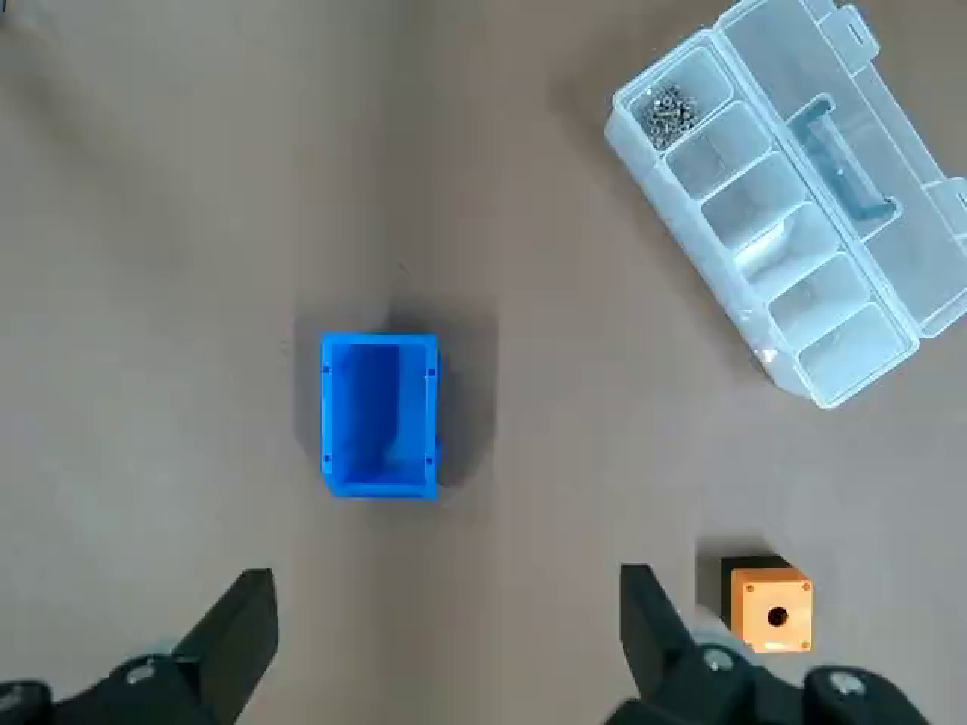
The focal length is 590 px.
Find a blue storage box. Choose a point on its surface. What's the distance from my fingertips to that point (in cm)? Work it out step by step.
Where the fingertips would meet: at (453, 570), depth ≈ 15.6 cm
Blue storage box: at (378, 413), depth ≈ 65.1 cm
Forward = object depth - fingertip depth = 65.1 - 15.6 = 49.5 cm
Right of the fingertips ≈ -11.0 cm
Down from the fingertips ≈ -0.1 cm
Total distance = √(forward² + right² + down²) = √(49.5² + (-11.0)² + (-0.1)²) = 50.7 cm
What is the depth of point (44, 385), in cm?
65.7
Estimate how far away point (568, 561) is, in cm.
66.3
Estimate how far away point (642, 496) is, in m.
0.655
